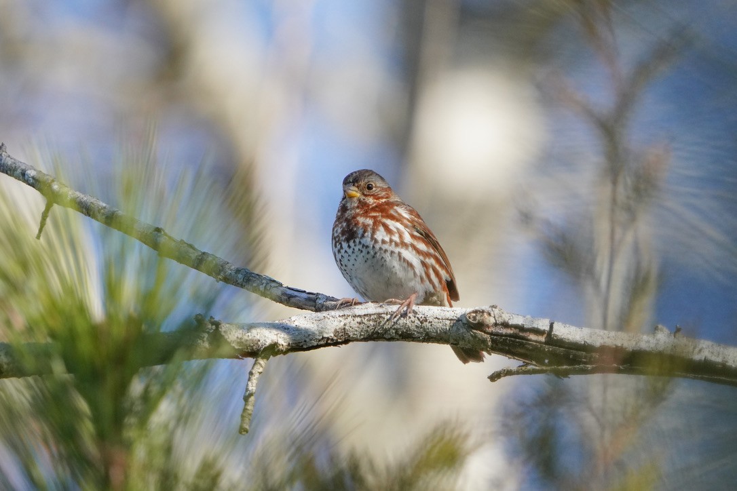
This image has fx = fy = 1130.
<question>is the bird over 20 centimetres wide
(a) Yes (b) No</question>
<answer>(b)</answer>
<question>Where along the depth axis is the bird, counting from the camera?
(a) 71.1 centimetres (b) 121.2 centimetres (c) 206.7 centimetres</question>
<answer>(a)</answer>
